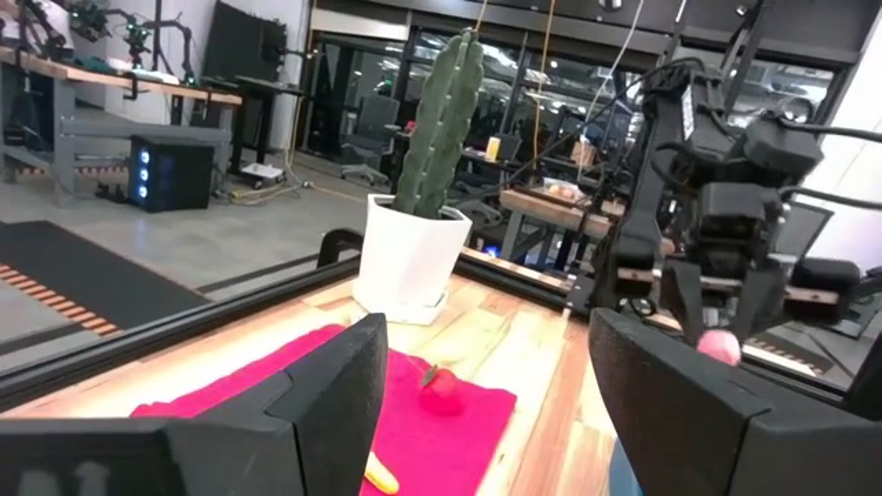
the red strawberry above/below tool axis (wrist cam) (cm) = down 21.2
the red cloth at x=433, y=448 above/below tool axis (wrist cam) (cm) = down 22.5
the white pot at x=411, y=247 left-right relation to gripper = left
forward distance from the fingertips along the tool axis to the red strawberry (cm) = 24.0
the red cloth left/right from fingers (cm) = left 2.1
the red cloth ahead of fingertips along the tool axis (cm) = 19.6
